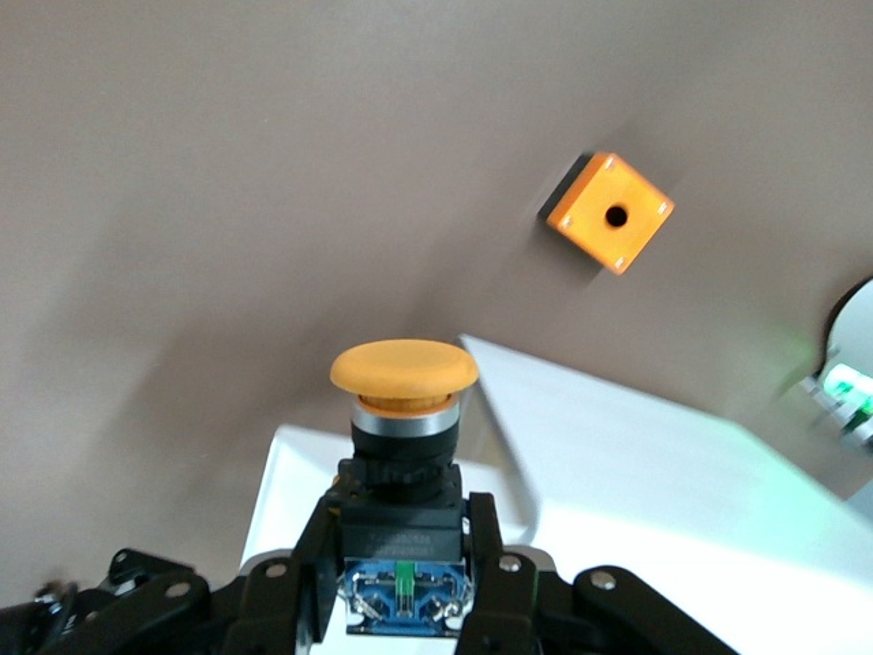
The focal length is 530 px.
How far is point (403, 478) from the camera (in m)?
0.136
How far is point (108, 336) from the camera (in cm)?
49.8
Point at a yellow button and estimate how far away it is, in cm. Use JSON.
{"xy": [398, 374], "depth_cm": 13.5}
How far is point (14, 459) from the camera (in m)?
0.531
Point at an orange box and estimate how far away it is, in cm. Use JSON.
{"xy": [604, 205], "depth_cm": 44.9}
